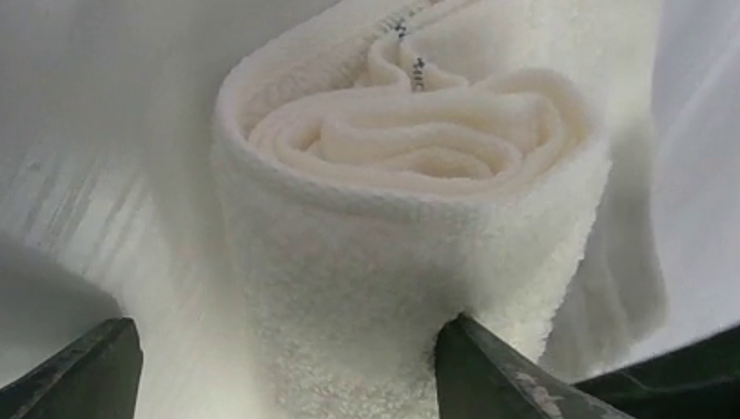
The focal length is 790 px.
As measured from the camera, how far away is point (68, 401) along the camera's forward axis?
0.100 metres

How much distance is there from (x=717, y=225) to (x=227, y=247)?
0.267 m

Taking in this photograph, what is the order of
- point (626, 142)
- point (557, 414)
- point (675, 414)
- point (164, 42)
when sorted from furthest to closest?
point (626, 142)
point (675, 414)
point (164, 42)
point (557, 414)

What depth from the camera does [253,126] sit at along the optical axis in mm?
134

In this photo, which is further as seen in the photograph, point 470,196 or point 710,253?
point 710,253

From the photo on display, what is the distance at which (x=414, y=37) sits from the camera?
0.154 m

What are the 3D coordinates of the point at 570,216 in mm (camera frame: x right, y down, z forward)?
(35, 1, 145)

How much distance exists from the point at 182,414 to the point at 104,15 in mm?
95

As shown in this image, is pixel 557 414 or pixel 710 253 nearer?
pixel 557 414

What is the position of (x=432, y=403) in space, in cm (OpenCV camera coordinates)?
(1.2, 3.8, 15.6)

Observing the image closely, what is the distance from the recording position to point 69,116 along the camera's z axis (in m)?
0.115

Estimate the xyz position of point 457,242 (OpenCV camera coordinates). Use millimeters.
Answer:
(14, 5, 131)

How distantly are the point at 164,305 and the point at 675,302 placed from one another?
0.284m

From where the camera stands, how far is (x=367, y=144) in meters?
0.137

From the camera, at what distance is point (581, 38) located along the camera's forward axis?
194mm

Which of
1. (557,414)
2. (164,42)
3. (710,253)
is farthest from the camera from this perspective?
(710,253)

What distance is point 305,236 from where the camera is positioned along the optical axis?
0.425 feet

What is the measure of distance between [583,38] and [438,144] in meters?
0.071

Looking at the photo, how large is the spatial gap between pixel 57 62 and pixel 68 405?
1.91 inches

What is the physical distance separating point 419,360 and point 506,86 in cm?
5.5

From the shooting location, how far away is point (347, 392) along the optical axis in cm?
15.2

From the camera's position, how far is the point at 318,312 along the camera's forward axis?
140mm

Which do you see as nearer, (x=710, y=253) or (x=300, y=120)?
(x=300, y=120)
